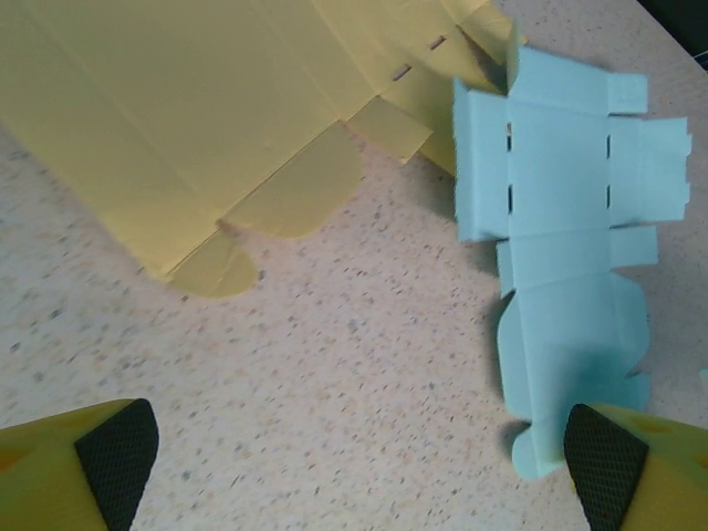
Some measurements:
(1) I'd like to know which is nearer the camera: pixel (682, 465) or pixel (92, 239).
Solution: Pixel (682, 465).
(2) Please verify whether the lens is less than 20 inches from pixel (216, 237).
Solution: Yep.
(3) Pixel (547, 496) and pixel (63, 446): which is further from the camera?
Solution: Pixel (547, 496).
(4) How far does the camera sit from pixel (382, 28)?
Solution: Approx. 11.1 inches.
